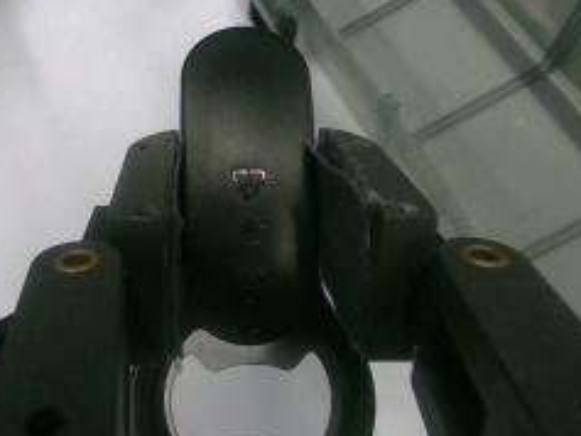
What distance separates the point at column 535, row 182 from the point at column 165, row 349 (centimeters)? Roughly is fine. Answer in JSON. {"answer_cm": 14}
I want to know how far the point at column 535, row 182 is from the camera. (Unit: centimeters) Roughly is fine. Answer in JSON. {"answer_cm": 18}
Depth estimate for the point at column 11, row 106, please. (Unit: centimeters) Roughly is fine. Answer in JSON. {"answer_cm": 21}
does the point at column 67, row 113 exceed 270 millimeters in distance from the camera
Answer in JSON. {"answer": false}
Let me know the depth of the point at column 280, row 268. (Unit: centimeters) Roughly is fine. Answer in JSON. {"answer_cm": 9}
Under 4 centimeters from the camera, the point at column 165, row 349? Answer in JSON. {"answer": false}
